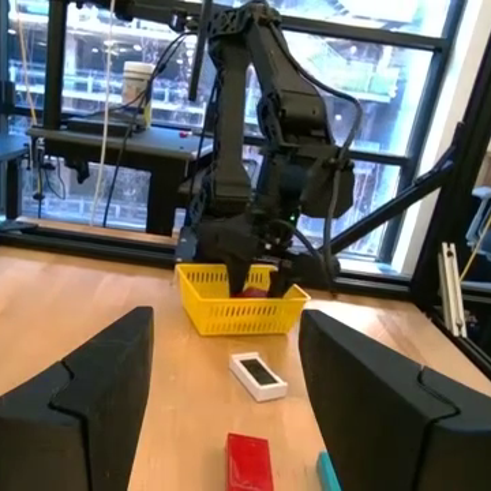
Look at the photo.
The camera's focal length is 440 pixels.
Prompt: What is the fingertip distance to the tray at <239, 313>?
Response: ~0.430 metres

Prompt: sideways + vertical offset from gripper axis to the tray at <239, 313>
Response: 0.055 metres to the right / 0.197 metres down

